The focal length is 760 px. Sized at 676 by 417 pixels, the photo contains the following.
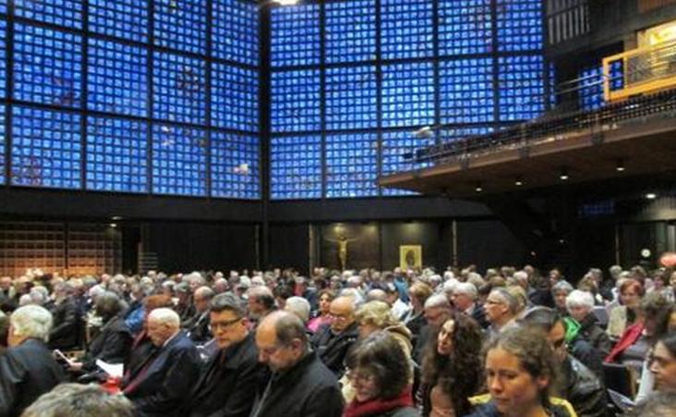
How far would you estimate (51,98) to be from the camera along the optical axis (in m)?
20.5

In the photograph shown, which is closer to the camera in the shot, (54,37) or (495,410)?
(495,410)

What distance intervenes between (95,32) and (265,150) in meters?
6.78

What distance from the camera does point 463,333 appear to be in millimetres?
4117

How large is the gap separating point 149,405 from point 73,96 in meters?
17.2

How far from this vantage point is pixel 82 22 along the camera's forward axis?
2117 centimetres

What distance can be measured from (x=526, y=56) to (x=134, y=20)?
40.5 ft

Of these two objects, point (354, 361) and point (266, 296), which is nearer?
point (354, 361)

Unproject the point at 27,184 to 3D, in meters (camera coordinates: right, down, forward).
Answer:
(-8.18, -0.63, 19.97)

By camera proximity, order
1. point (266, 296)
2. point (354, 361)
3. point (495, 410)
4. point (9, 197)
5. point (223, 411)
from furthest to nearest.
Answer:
point (9, 197) > point (266, 296) > point (223, 411) > point (354, 361) > point (495, 410)

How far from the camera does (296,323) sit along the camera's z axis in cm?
421

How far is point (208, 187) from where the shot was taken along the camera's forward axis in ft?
79.1

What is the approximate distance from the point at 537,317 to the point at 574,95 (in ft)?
66.3

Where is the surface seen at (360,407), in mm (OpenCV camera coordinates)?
(106, 928, 3543)

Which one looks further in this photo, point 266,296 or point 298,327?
point 266,296

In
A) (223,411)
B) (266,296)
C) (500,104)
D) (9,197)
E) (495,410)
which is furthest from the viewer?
(500,104)

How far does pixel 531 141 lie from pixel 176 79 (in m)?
11.4

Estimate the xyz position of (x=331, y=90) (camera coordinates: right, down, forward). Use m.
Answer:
(-0.20, -3.99, 25.62)

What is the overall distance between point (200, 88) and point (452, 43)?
835 cm

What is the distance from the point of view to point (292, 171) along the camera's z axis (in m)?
25.7

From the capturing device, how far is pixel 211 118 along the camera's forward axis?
24.2m

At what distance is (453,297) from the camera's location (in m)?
8.36

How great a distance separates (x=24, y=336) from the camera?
5570mm
